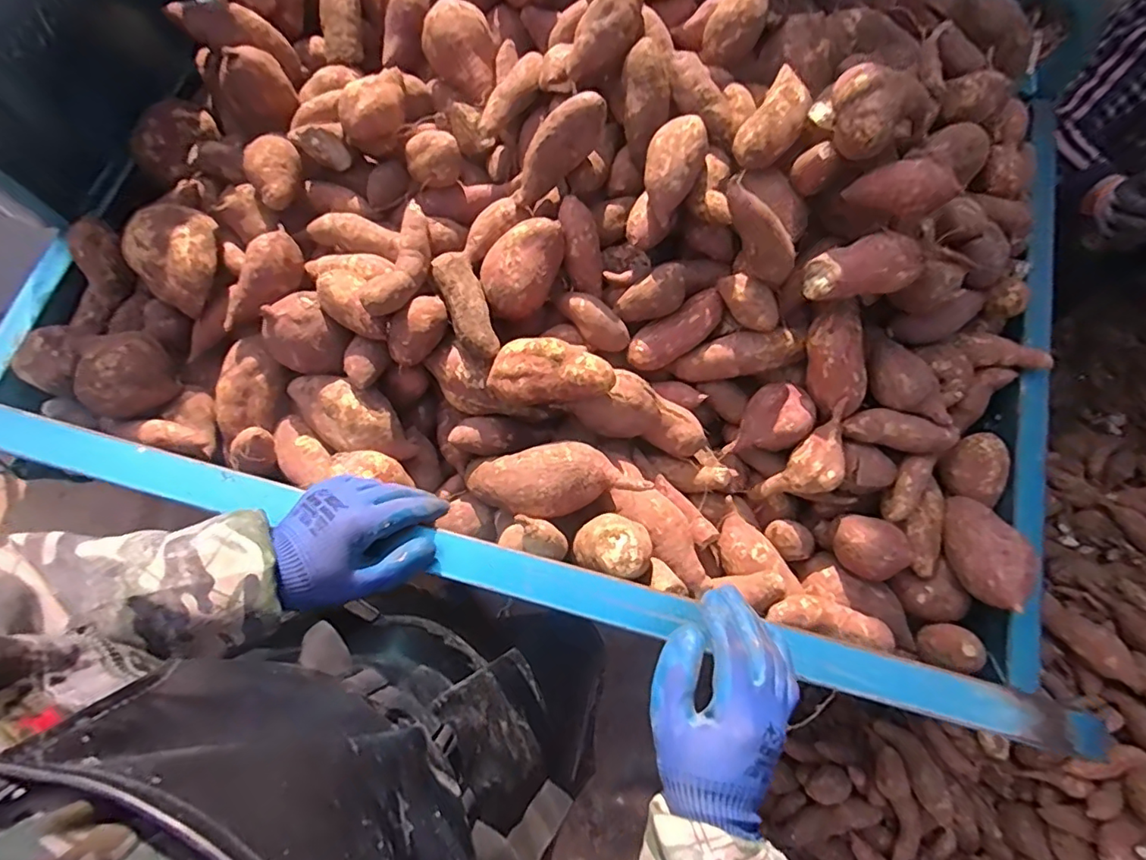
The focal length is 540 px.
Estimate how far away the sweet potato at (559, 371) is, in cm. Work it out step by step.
Opposite edges: (486, 379), (615, 371)
True size ≈ 14.2 cm
Apparent size = √((615 − 486)² + (379 − 371)²) = 129 px
Distance from the camera = focal length × true size ÷ apparent size = 540 × 14.2 ÷ 129 = 59.4 cm
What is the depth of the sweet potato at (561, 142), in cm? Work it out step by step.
Opposite edges: (605, 100), (516, 194)
True size ≈ 14.6 cm
Apparent size = √((605 − 516)² + (194 − 100)²) = 129 px
Distance from the camera = focal length × true size ÷ apparent size = 540 × 14.6 ÷ 129 = 61.1 cm
